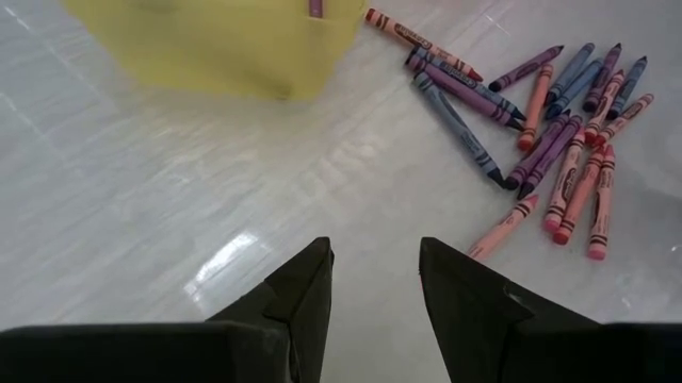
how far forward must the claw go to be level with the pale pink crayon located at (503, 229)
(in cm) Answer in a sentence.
The approach-axis offset between the TCP and the pale pink crayon located at (503, 229) is 9.0 centimetres.

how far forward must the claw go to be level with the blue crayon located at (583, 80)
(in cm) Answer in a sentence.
The approach-axis offset between the TCP and the blue crayon located at (583, 80) is 18.7 centimetres.

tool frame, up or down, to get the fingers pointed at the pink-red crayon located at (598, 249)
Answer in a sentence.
For pointing at the pink-red crayon located at (598, 249), the required vertical shift in the gripper frame is down.

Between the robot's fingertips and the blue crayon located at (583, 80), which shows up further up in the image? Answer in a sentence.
In the image, the blue crayon located at (583, 80) appears further up.

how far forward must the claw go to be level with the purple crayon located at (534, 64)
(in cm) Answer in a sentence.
The approach-axis offset between the TCP and the purple crayon located at (534, 64) is 18.7 centimetres.

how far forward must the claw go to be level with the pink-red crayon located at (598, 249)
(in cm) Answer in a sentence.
The approach-axis offset between the TCP and the pink-red crayon located at (598, 249) is 9.5 centimetres.

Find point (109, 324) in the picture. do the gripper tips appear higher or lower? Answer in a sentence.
In the picture, the gripper tips appear higher than point (109, 324).

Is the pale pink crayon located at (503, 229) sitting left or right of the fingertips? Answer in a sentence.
Horizontally, the pale pink crayon located at (503, 229) is offset from the gripper to the right.

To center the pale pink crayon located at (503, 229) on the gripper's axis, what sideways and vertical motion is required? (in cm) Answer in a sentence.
To center the pale pink crayon located at (503, 229) on the tool axis, the gripper moves 8.5 centimetres to the right and 3.4 centimetres down.

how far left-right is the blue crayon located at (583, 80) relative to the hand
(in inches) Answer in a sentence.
To line the gripper up with the blue crayon located at (583, 80), it needs to move 7.0 inches to the right.

